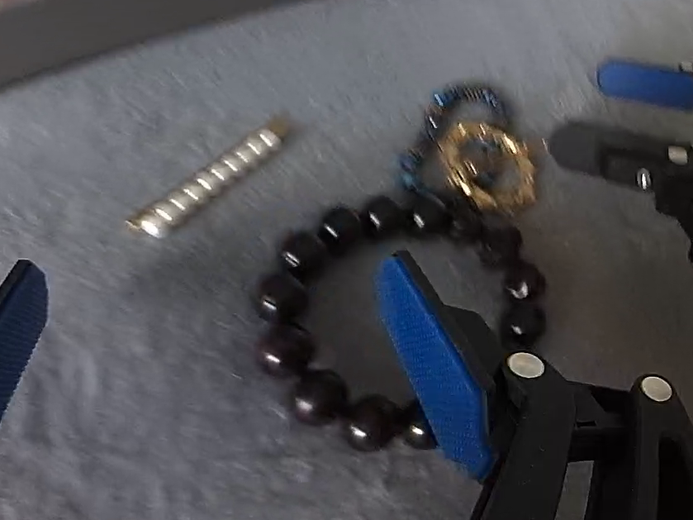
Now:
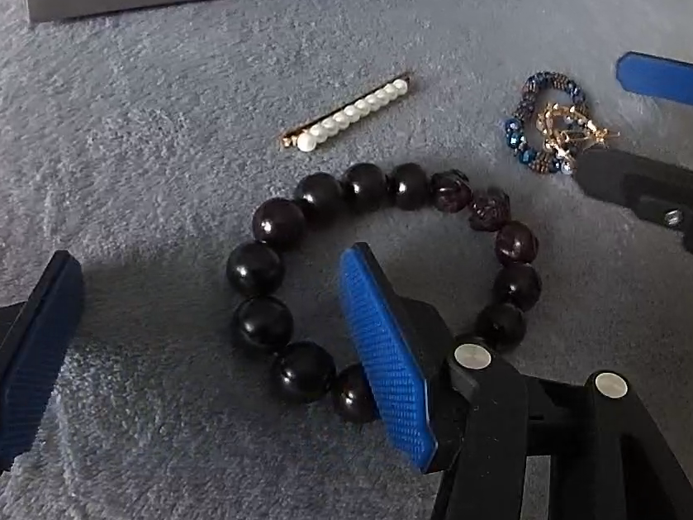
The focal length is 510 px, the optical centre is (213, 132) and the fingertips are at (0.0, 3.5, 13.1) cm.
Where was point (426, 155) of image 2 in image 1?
[305, 213]
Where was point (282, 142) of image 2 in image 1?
[128, 228]
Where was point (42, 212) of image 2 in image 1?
out of view
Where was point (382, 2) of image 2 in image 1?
[263, 34]
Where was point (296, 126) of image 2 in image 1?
[143, 206]
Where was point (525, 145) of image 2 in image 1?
[422, 185]
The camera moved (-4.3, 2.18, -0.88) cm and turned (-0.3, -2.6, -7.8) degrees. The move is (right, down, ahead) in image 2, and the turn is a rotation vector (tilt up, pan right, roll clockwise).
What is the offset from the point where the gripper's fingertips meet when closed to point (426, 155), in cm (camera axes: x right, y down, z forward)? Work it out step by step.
In image 1: (305, 213)
Lens distortion: too large to triangulate
Depth: about 16.1 cm
Right of the camera: about 7.2 cm
Down from the camera: about 0.8 cm
From the fingertips = (right, down, depth) - fingertips = (7.2, 0.8, 16.1) - (0.0, 3.5, 13.1) = (7.2, -2.7, 3.0) cm
Between the fingers? no
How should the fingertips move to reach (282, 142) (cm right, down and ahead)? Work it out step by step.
In image 1: (128, 228)
Lens distortion: small
Corrected for the turn = (128, 228) rotated by (0.3, 2.6, 7.8) degrees = (140, 214)
Parallax in x = 140 - 282 = -142 px
Pixels from centre = 140 - 213 = -73 px
Depth = (focal length * move right - pixels from centre * move ahead) / parallax = (510 * (-4.3) - (-73) * (-0.88)) / (-142) = (-2193 - 64.24) / (-142) = -2257.24 / (-142) = 15.9 cm
Right of the camera = (x - centre x) * depth / focal length = (282 - 213) * 15.9 / 510 = 2.2 cm
Down from the camera = (y - centre y) * depth / focal length = (142 - 132) * 15.9 / 510 = 0.3 cm
From the fingertips = (right, down, depth) - fingertips = (2.2, 0.3, 15.9) - (0.0, 3.5, 13.1) = (2.2, -3.2, 2.8) cm
Between the fingers? no
